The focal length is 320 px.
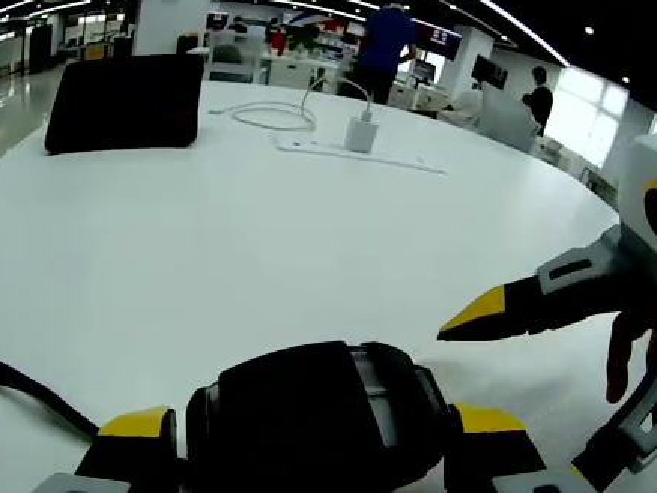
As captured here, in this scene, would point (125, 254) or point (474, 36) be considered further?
point (474, 36)

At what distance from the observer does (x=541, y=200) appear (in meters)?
0.63

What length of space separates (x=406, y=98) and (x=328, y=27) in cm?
295.7

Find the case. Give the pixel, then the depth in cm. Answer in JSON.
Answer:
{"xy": [314, 433], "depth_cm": 6.5}

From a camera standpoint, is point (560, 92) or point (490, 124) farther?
point (560, 92)

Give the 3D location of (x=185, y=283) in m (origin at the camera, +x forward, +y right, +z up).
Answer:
(0.198, -0.095, -0.024)

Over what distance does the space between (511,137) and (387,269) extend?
1.65 m

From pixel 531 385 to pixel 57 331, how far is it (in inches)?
12.67

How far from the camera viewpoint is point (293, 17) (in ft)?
15.87

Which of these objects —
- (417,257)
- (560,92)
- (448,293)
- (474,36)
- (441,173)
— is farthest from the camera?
(474,36)

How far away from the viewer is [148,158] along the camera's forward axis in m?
0.33

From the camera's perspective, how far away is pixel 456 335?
0.18m

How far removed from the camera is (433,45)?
342.7cm

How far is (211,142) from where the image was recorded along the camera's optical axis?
1.345 ft

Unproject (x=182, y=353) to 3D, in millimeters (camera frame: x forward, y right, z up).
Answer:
(156, -80, -59)

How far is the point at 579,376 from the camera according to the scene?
0.20 m

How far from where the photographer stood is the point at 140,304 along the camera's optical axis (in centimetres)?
17.4
